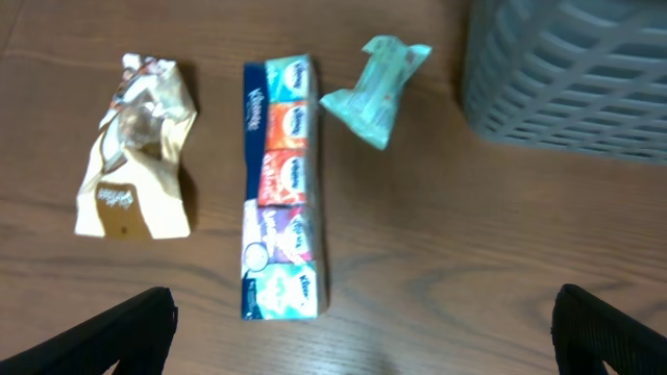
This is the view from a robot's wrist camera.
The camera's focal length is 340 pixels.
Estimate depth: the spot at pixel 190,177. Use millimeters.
403 mm
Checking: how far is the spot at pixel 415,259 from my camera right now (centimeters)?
35.9 cm
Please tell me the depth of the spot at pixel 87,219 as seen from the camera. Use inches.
15.6 in
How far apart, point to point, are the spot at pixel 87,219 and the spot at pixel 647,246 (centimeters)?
61.4 cm
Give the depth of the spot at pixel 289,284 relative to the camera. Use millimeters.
312 mm
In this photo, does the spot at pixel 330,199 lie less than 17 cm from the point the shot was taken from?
nope
